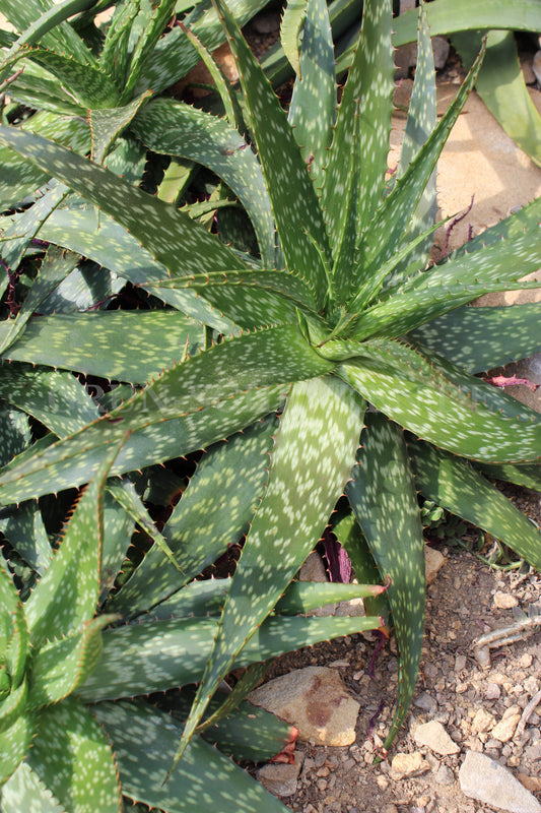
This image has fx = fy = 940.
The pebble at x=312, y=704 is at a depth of 79.5 cm.
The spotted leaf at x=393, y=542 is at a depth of 77.7 cm.
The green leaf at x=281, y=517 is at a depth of 73.5 cm.
